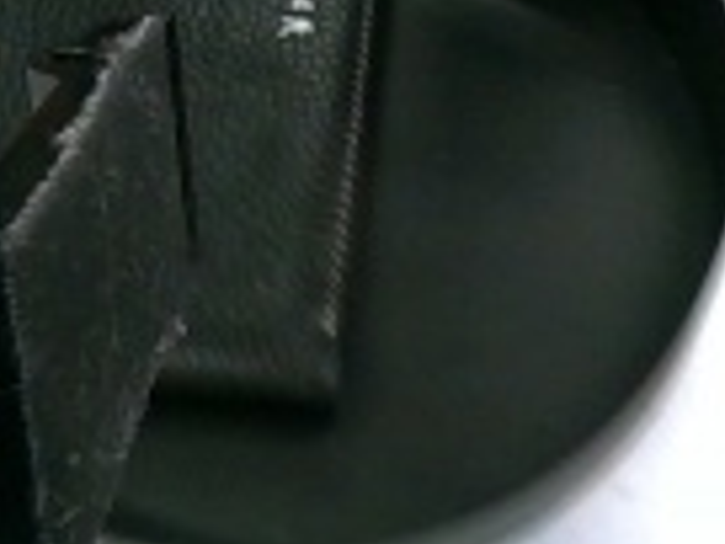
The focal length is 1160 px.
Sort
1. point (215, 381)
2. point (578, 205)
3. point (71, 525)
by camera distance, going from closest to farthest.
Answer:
point (71, 525) < point (215, 381) < point (578, 205)

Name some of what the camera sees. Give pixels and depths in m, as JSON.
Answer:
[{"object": "black wallet", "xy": [274, 130], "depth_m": 0.202}]

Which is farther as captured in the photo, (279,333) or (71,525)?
(279,333)

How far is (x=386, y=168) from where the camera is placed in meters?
0.21

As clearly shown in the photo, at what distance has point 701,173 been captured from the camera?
0.661ft

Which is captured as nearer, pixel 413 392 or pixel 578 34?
pixel 413 392

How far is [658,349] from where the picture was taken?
0.19 meters

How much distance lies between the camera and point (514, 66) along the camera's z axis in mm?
219

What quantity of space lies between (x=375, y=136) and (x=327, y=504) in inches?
2.68

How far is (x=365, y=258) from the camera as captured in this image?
0.20 metres

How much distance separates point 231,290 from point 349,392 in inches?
0.99

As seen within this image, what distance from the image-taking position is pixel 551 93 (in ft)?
0.71

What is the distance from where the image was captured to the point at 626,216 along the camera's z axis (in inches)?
7.99

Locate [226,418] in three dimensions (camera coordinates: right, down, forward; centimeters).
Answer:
(-2.1, 2.3, 18.9)

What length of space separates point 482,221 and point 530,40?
41mm

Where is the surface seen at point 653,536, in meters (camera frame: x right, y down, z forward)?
(0.046, 0.041, 0.184)

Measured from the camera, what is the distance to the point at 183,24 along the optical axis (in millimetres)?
213
